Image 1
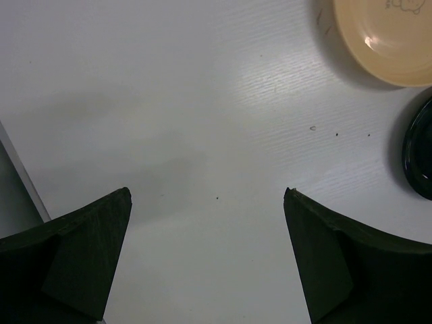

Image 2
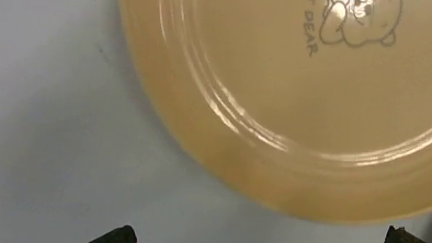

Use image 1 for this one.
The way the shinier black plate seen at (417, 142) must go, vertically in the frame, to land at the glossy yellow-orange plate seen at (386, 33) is up.
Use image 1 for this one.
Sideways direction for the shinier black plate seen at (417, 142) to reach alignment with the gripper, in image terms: left.
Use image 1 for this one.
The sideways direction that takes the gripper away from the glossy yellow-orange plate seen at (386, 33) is left.
